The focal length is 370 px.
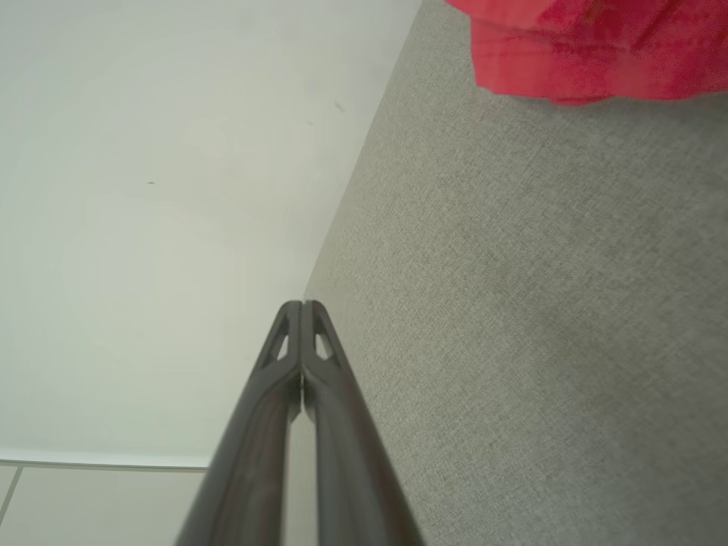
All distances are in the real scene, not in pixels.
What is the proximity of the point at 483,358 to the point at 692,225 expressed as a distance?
9.4 cm

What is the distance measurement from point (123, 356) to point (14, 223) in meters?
0.319

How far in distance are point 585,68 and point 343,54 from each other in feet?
1.383

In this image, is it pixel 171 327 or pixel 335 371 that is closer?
pixel 335 371

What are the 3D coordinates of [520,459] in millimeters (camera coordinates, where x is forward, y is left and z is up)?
(162, -64, -77)

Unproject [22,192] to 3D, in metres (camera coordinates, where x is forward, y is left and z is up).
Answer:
(0.480, 0.502, 0.120)

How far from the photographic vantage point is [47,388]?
0.744 metres

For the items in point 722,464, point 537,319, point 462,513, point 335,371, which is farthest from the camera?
point 462,513

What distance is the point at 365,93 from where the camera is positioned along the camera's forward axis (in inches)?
19.75

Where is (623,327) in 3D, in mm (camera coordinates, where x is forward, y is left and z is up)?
(135, -86, -18)

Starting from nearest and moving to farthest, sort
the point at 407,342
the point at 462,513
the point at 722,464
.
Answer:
the point at 722,464, the point at 462,513, the point at 407,342

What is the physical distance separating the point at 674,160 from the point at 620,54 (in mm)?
45

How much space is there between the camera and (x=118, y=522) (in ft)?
2.301

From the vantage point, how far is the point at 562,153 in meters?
0.165

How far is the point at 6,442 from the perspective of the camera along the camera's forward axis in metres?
0.811

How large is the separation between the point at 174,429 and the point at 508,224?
906mm

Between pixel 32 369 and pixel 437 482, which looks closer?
pixel 437 482

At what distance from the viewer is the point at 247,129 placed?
0.500m

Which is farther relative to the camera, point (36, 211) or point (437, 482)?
point (36, 211)

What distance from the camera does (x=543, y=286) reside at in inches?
6.43

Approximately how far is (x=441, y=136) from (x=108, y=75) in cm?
43.7

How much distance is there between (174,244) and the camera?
1.931ft

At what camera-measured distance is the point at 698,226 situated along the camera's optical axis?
120 millimetres
